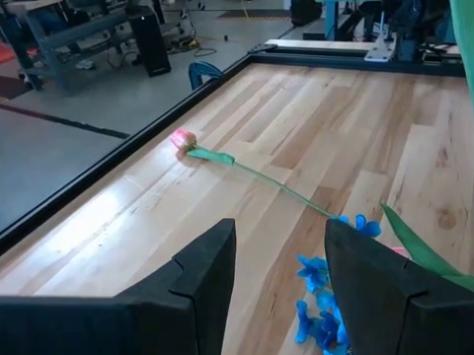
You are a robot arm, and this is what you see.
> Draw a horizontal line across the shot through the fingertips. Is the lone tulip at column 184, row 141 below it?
No
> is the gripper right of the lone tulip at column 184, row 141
Yes
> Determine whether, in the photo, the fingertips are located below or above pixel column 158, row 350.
Above
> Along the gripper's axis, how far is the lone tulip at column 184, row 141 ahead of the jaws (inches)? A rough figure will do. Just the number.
16
